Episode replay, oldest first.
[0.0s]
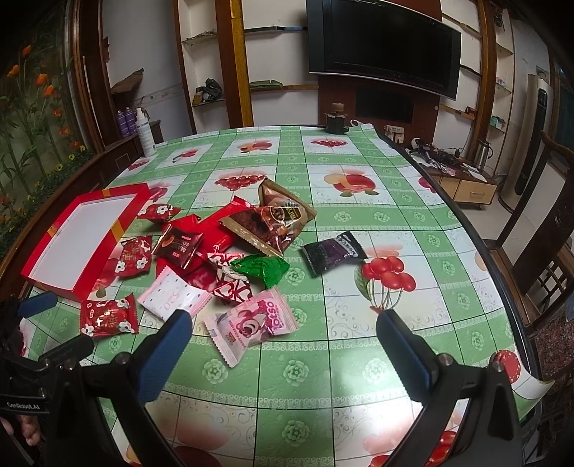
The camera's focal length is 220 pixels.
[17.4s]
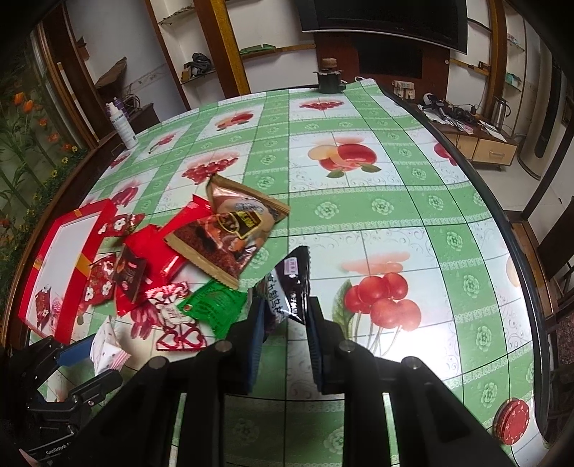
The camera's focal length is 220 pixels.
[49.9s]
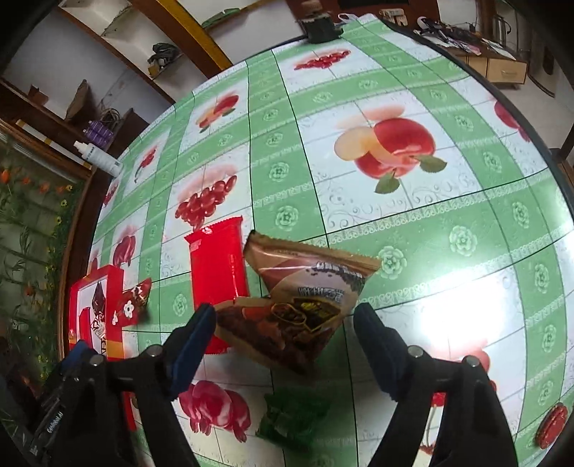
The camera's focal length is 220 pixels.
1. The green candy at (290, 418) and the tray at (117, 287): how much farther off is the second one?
0.150 meters
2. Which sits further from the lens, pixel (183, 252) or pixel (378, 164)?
pixel (183, 252)
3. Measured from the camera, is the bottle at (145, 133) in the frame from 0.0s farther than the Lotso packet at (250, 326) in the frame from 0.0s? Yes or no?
yes
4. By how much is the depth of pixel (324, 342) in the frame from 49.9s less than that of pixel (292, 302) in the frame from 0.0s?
0.079 meters
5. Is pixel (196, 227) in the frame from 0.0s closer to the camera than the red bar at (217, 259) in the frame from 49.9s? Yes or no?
no
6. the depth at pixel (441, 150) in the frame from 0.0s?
1.416 meters
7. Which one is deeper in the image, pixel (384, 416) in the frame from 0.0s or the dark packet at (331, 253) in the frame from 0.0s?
the dark packet at (331, 253) in the frame from 0.0s
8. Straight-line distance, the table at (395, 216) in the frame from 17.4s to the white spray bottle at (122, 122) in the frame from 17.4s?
0.722 meters
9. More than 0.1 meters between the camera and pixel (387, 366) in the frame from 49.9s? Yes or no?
no
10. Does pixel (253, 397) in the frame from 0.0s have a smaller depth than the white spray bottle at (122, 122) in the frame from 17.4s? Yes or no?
yes
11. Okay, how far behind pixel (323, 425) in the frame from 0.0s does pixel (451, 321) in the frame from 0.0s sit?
0.046 meters
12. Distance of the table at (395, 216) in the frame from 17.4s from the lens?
0.198 meters
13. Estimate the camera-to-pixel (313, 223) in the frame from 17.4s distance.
0.211 meters
